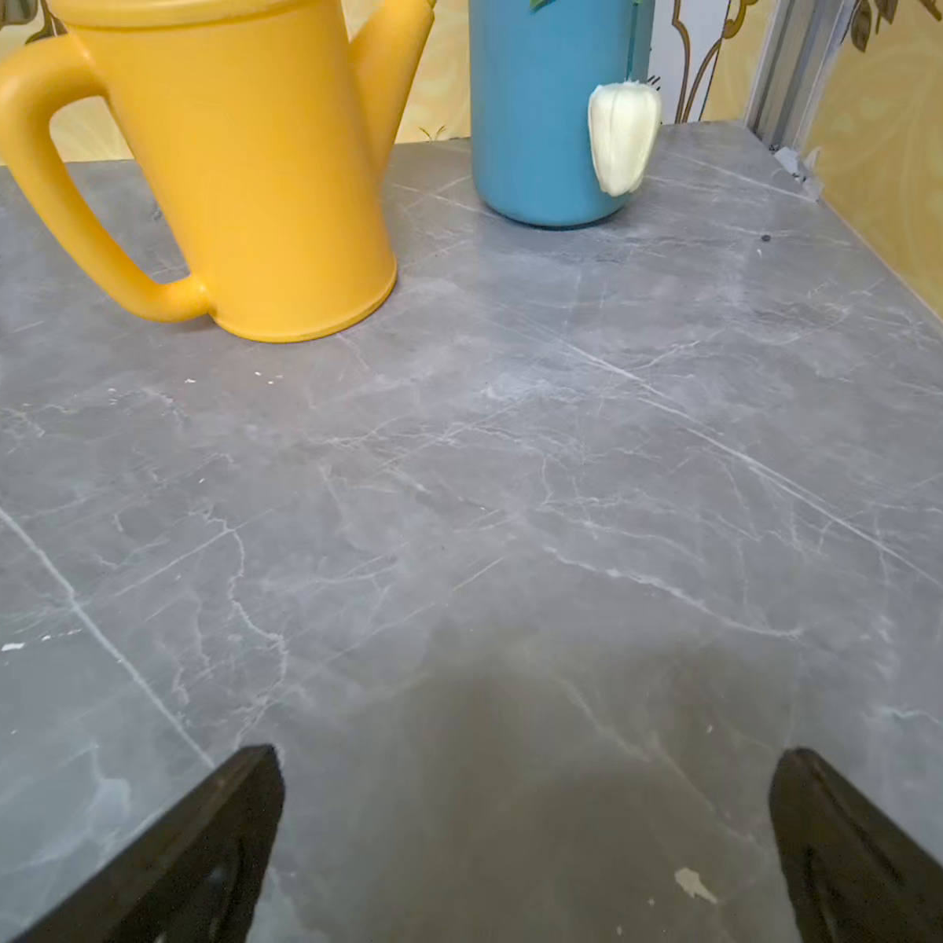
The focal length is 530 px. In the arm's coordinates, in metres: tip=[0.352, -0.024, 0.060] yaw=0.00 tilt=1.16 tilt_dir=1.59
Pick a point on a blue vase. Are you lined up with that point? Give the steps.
Blue vase: pixel (569, 47)
Going straight down, the gripper lands at: (516, 829)
Offset right in the picture ≈ 0.025 m
Offset up in the picture ≈ 0.269 m
Picture right, in the arm's axes = (cos(yaw), sin(yaw)) = (cos(0.00), sin(0.00)) = (1.000, 0.000)
Picture up, in the arm's axes = (-sin(yaw), cos(yaw)) = (0.000, 1.000)
Move = offset right · picture right + offset up · picture up = 0.025 · (1.000, 0.000) + 0.269 · (0.000, 1.000) = (0.025, 0.269) m
Target = tip + move = (0.352, -0.024) + (0.025, 0.269) = (0.377, 0.245) m
Length of the move = √(0.025² + 0.269²) = 0.270 m
Lined up (within 0.02 m)? 0.270 ≥ 0.02, so no
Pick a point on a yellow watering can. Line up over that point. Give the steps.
Yellow watering can: pixel (255, 109)
Going straight down, the gripper lands at: (516, 829)
Offset right in the picture ≈ -0.091 m
Offset up in the picture ≈ 0.187 m
Picture right, in the arm's axes = (cos(yaw), sin(yaw)) = (cos(0.00), sin(0.00)) = (1.000, 0.000)
Picture up, in the arm's axes = (-sin(yaw), cos(yaw)) = (0.000, 1.000)
Move = offset right · picture right + offset up · picture up = -0.091 · (1.000, 0.000) + 0.187 · (0.000, 1.000) = (-0.091, 0.187) m
Target = tip + move = (0.352, -0.024) + (-0.091, 0.187) = (0.261, 0.163) m
Length of the move = √((-0.091)² + 0.187²) = 0.208 m
Already lined up (within 0.02 m)? 0.208 ≥ 0.02, so no
